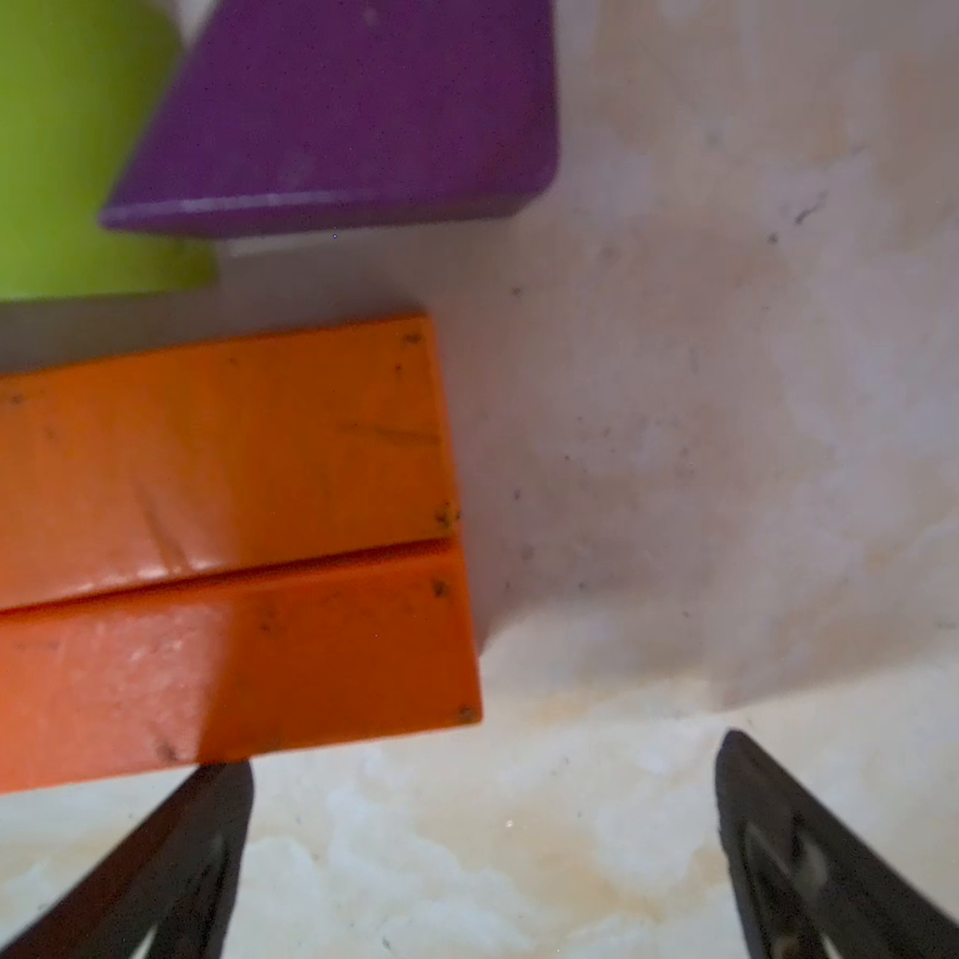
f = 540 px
Is the orange bar near x=313, y=654 located on the left relative to the gripper in this image?
Yes.

